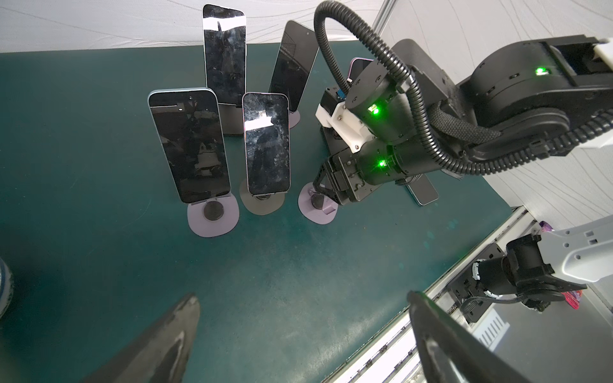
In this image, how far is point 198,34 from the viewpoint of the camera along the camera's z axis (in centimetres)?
56.0

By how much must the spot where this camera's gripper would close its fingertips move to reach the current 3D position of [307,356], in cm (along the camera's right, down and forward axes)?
(0.8, 18.8, 22.4)

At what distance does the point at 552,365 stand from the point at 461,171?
0.527 metres

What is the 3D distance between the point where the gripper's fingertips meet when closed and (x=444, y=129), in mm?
171

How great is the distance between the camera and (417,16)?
27.60 inches

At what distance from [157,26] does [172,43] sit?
0.044m

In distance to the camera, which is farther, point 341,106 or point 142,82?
point 142,82

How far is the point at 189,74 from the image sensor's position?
1.670ft

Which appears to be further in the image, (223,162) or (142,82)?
(142,82)

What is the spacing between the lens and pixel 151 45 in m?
0.524

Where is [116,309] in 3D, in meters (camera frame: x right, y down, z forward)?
(-0.248, 0.157, 0.285)

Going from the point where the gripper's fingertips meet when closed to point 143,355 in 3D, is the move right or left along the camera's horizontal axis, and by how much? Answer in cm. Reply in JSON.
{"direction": "left", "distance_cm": 4.6}

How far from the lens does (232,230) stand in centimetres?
37.2

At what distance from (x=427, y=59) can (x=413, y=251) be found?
374mm

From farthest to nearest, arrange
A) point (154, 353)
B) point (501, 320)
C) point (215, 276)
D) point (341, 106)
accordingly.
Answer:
point (501, 320)
point (215, 276)
point (341, 106)
point (154, 353)

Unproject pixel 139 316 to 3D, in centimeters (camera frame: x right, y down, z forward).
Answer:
(-21.9, 16.7, 28.9)

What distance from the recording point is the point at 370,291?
386 mm

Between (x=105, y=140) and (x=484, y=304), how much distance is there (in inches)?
30.35

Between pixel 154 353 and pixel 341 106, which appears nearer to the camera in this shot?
pixel 154 353

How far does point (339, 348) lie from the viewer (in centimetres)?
33.2

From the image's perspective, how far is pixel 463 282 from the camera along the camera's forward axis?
0.436 m

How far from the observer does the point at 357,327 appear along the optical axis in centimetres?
35.3

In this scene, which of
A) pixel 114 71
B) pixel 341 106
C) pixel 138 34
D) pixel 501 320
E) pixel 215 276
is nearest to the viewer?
pixel 341 106

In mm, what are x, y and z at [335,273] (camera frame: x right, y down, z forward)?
(59, 150, 385)

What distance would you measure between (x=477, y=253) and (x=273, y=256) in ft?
1.522

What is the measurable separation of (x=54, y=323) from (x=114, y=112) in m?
0.331

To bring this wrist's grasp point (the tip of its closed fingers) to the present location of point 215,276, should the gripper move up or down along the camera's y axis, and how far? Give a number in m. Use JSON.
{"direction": "down", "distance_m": 0.084}
